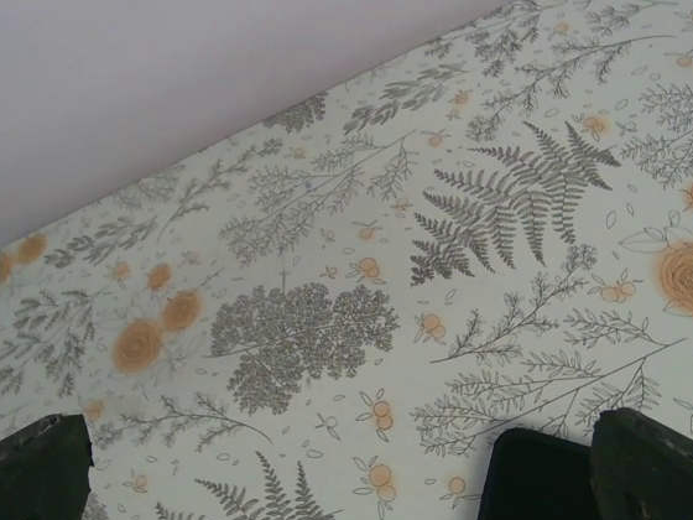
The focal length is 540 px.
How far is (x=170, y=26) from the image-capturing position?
358 mm

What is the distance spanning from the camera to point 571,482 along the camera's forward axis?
272 millimetres

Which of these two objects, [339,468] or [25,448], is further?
[339,468]

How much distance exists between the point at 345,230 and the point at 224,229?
0.098 meters

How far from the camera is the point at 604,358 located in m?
0.303

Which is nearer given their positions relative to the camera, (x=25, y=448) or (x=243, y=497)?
(x=25, y=448)

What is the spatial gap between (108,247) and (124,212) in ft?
0.109

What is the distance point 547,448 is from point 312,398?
13.7 cm

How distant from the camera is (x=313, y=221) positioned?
0.393 m

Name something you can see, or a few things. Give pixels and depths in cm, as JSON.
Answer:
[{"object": "pale cloth", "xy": [494, 198], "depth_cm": 36.3}]

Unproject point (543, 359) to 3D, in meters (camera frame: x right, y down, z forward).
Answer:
(0.112, 0.057, 0.311)

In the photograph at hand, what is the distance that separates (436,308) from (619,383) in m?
0.108

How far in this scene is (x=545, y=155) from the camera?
1.204 feet

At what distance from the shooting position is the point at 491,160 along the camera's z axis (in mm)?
376

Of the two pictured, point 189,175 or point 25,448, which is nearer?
point 25,448

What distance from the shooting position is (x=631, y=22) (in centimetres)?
39.6

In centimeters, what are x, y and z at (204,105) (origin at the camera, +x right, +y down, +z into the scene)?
(-11.5, -12.5, 42.7)

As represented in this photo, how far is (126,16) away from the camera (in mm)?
342
